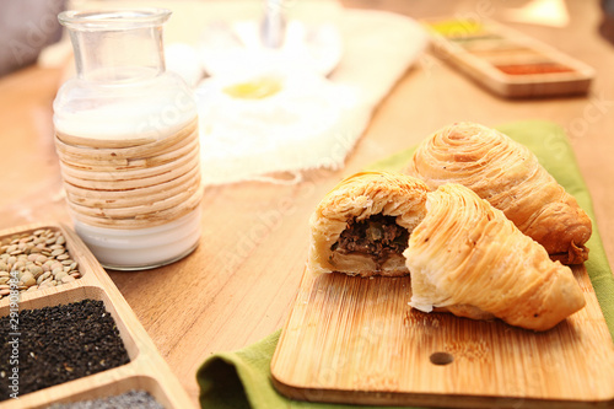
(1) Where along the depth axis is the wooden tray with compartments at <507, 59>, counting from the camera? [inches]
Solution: 36.0 inches
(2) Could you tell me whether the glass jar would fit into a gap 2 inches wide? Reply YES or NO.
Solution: NO
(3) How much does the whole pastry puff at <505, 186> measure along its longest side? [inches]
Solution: 4.0 inches
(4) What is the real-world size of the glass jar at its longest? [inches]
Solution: 5.6 inches
